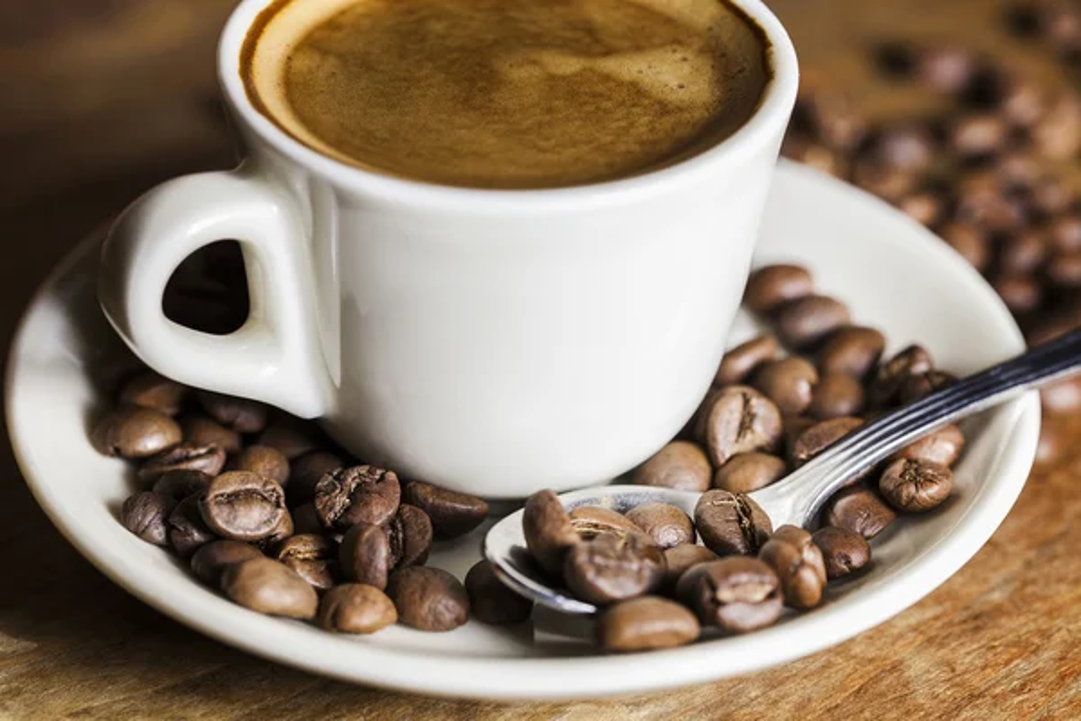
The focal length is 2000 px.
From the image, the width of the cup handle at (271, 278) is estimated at 2.5 cm.
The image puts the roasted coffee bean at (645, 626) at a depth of 21.8 cm.
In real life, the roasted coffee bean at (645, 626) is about 1.1 cm long.
